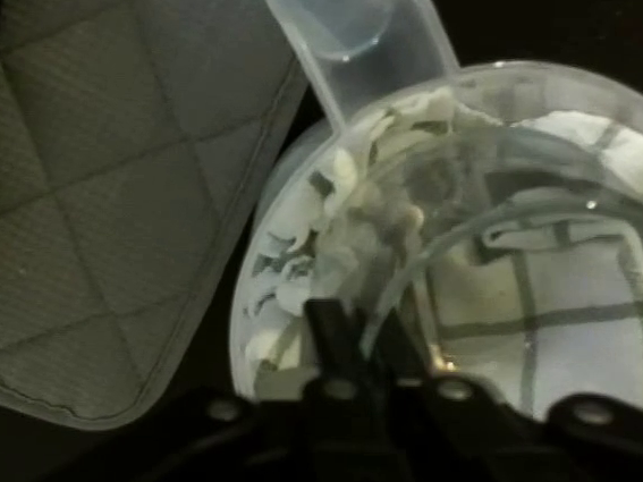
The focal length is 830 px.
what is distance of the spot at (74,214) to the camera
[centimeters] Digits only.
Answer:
31.2
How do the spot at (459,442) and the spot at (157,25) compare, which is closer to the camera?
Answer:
spot at (459,442)
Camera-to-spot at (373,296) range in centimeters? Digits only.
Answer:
18.0
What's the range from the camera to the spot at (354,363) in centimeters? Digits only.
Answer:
14.2
